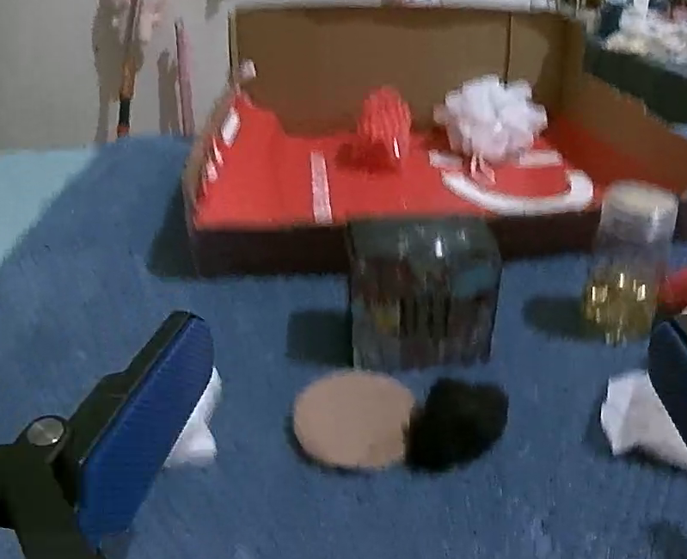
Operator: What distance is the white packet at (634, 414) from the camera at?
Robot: 205 mm
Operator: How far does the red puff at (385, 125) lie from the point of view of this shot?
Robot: 430 mm
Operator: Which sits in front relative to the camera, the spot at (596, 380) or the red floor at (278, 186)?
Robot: the spot at (596, 380)
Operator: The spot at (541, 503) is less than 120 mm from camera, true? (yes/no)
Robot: no
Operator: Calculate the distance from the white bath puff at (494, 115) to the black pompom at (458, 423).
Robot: 345 mm
